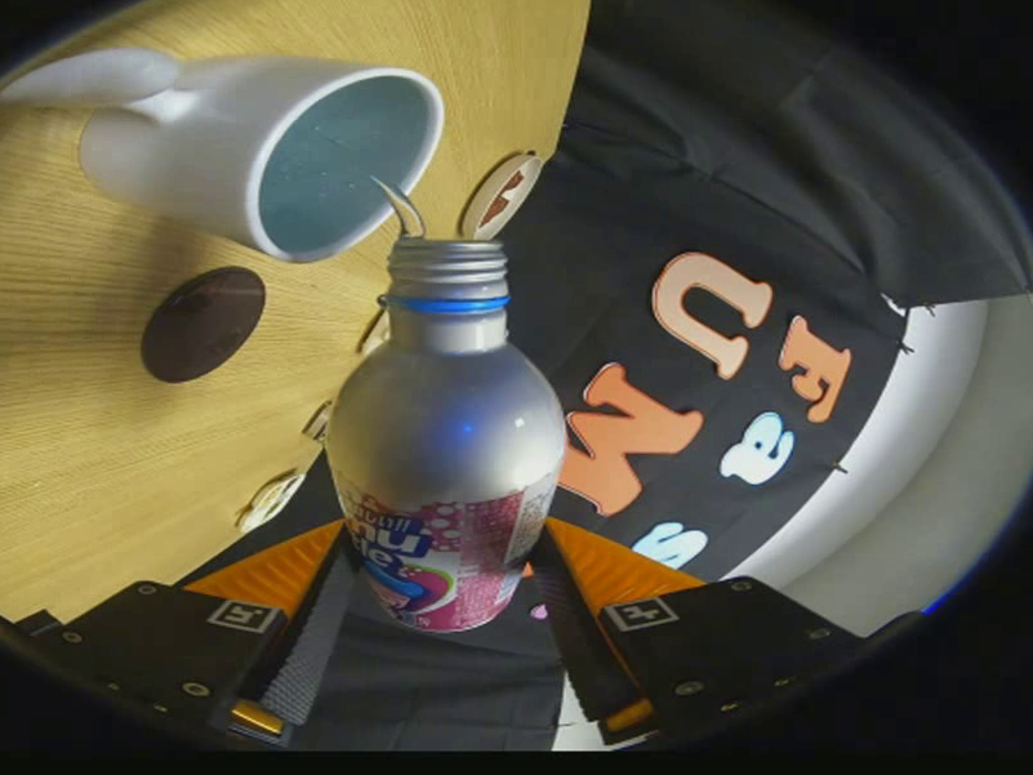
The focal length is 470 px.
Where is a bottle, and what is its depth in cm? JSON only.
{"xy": [448, 419], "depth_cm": 9.5}
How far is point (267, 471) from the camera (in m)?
0.642
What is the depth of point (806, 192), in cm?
58.7
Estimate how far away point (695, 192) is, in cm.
70.6
